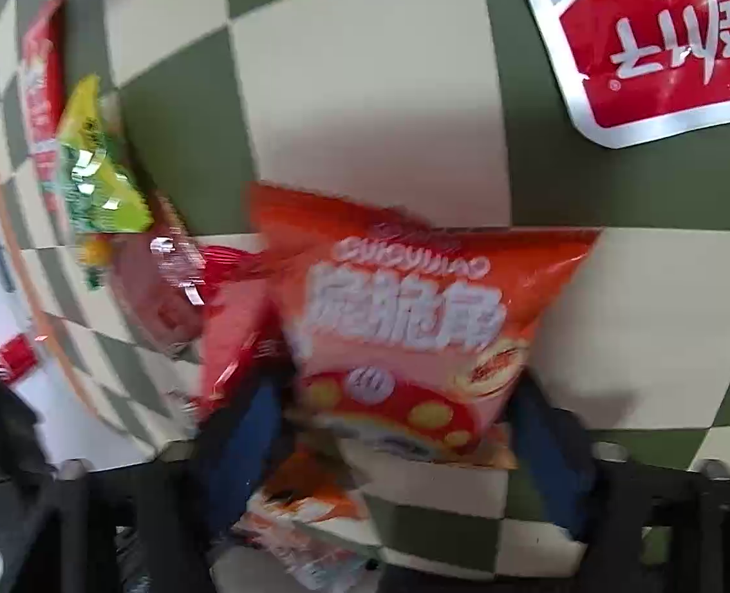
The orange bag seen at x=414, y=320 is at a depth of 8.6 centimeters.
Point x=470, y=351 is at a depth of 8.5 centimeters.
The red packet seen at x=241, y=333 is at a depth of 12.7 centimeters.
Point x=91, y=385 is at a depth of 37.7 centimeters.
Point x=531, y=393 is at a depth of 9.5 centimeters.
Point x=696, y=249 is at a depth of 7.7 centimeters.
